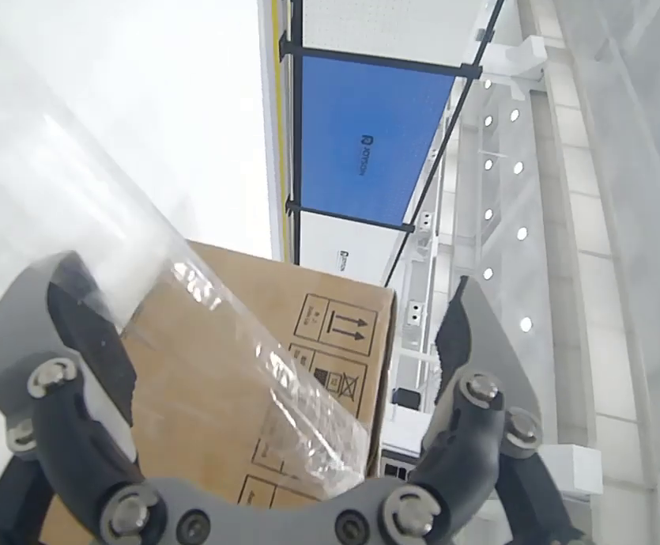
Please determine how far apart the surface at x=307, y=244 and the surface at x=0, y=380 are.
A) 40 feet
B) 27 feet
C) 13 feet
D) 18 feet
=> C)
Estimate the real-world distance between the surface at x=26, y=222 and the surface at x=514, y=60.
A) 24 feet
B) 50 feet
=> A)
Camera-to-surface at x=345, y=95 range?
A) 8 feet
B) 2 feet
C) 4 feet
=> A)
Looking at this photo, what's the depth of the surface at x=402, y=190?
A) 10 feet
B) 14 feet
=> A)
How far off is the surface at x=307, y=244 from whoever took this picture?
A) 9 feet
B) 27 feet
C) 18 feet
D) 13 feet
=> D)
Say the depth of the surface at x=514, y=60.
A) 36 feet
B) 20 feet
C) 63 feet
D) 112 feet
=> B)
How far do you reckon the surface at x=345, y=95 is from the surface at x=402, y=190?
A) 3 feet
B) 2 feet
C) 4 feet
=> A)
